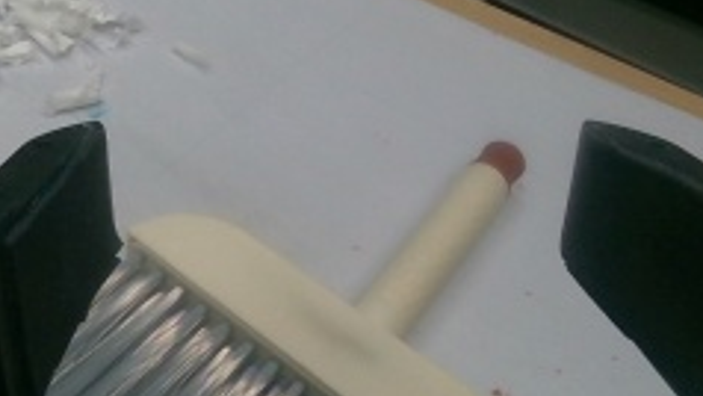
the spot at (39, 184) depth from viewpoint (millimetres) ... 73
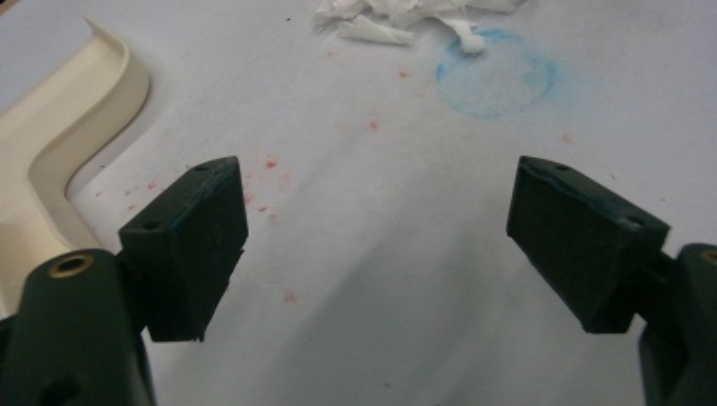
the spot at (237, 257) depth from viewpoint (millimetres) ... 99
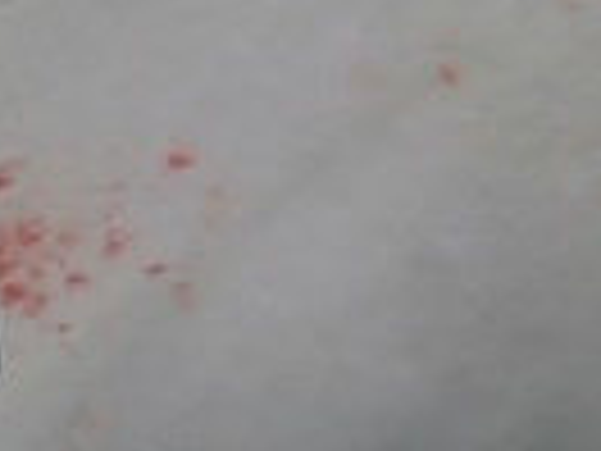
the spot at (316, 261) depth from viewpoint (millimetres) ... 146
